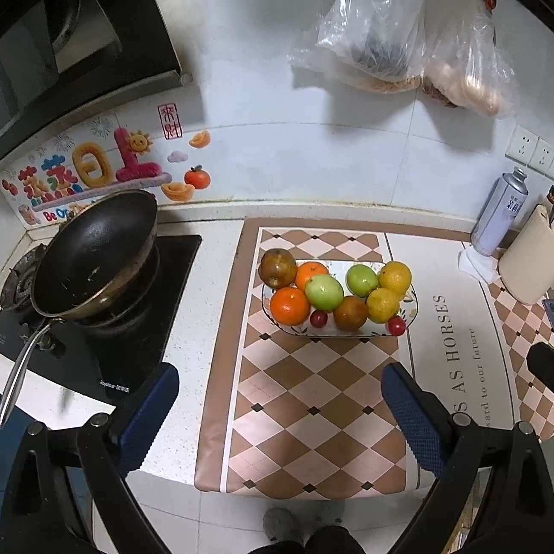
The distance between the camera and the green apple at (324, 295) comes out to 38.3cm.
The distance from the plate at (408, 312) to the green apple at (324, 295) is 16.5cm.
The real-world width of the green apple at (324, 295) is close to 5.9cm.
